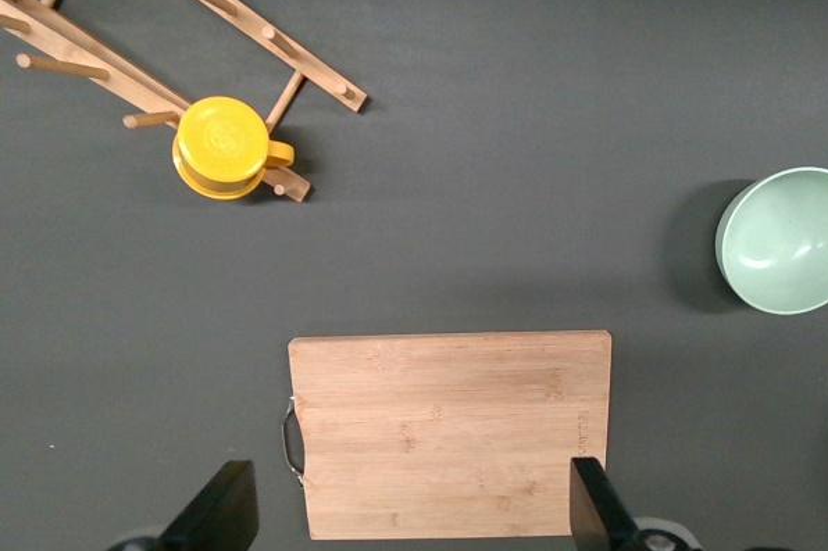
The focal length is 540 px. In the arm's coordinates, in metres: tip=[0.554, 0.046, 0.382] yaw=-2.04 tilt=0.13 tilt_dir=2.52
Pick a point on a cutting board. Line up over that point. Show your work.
Cutting board: at (449, 436)
Going straight down, the gripper lands at: (446, 269)
Offset right in the picture ≈ 0.001 m
Offset up in the picture ≈ -0.180 m
Picture right, in the arm's axes = (cos(yaw), sin(yaw)) = (cos(-2.04), sin(-2.04)) = (-0.452, -0.892)
Picture up, in the arm's axes = (-sin(yaw), cos(yaw)) = (0.892, -0.452)
Move = offset right × picture right + offset up × picture up = 0.001 × (-0.452, -0.892) + (-0.180) × (0.892, -0.452) = (-0.161, 0.080) m
New position = tip + move = (0.554, 0.046) + (-0.161, 0.080) = (0.393, 0.126) m
Length of the move = √((-0.161)² + 0.080²) = 0.180 m
Lined up already (within 0.02 m)? 0.180 ≥ 0.02, so no
